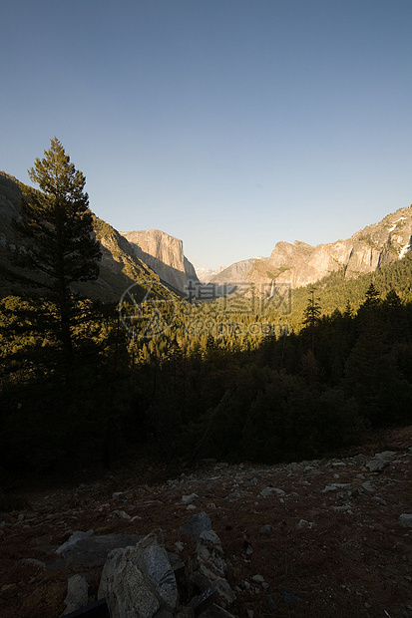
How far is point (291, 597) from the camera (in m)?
3.301
